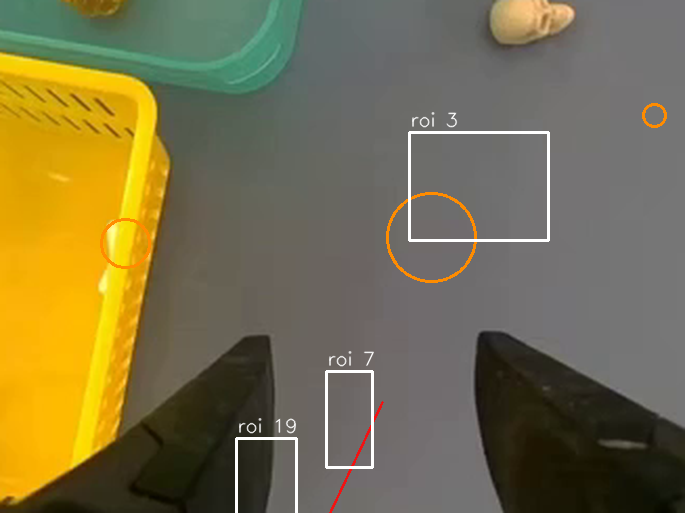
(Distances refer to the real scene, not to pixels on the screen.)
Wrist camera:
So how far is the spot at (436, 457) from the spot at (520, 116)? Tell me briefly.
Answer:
About 11.4 cm.
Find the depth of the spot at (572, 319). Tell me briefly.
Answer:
I'd estimate 22.1 cm.
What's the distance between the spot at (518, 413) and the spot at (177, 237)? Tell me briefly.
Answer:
Somewhere around 16.4 cm.
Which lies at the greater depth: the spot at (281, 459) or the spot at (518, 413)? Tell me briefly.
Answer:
The spot at (281, 459) sits farther back.
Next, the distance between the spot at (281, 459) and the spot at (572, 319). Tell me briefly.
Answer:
roughly 10.6 cm
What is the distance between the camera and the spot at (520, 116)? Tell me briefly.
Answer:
That's 22.1 cm.
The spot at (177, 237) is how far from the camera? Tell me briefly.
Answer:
Looks like 22.9 cm.
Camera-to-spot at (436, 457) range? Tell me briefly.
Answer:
Its depth is about 22.5 cm.
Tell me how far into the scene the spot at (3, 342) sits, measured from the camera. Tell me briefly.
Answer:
Close to 23.1 cm.
